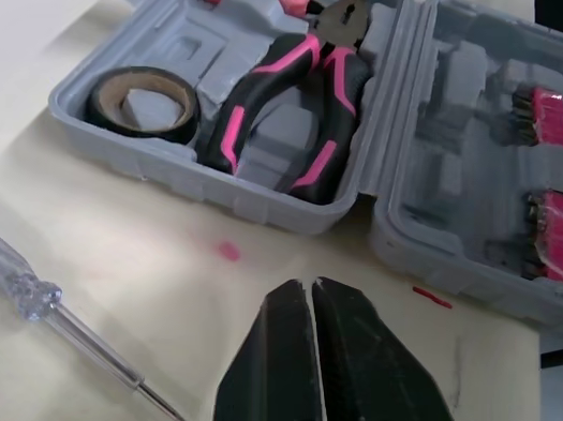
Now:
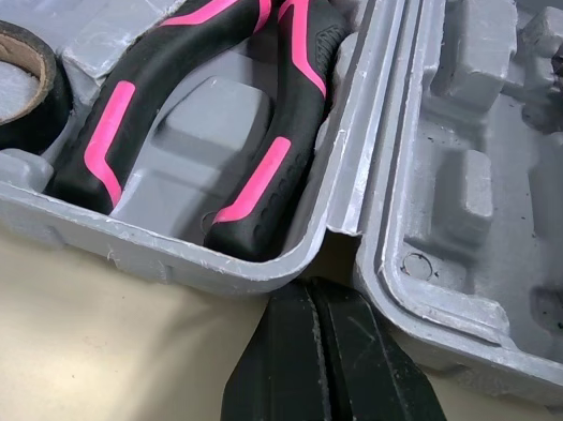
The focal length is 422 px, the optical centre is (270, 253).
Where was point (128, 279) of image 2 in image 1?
[237, 221]
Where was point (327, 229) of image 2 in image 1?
[358, 192]
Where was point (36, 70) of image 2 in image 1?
[180, 98]
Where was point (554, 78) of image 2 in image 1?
[512, 109]
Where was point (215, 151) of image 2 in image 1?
[286, 150]
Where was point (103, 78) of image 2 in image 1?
[221, 104]
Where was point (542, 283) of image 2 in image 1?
[492, 237]
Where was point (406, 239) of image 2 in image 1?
[405, 205]
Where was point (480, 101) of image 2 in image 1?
[458, 122]
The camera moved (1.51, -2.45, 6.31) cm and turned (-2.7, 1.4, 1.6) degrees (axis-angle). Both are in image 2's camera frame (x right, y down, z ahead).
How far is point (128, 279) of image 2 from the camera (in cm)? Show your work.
Match in image 1: (237, 221)
Lens distortion: small
With the camera's turn undone = (237, 221) rotated by (2.7, -1.4, -1.6) degrees = (225, 202)
Disparity in x = 225 − 128 = 97 px
Pixels from centre = 225 − 270 = -45 px
Depth = (focal length × move right − pixels from centre × move ahead) / disparity = (422 × 1.51 − (-45) × 6.31) / 97 = (637.22 − (-283.95)) / 97 = 921.17 / 97 = 9.5 cm
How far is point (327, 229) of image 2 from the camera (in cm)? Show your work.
Match in image 1: (358, 192)
Lens distortion: small
With the camera's turn undone = (358, 192) rotated by (2.7, -1.4, -1.6) degrees = (346, 170)
Disparity in y = 170 − 229 = -59 px
Pixels from centre = 170 − 253 = -83 px
Depth = (focal length × move down − pixels from centre × move ahead) / disparity = (422 × (-2.45) − (-83) × 6.31) / (-59) = (-1033.9 − (-523.73)) / (-59) = -510.17 / (-59) = 8.6 cm
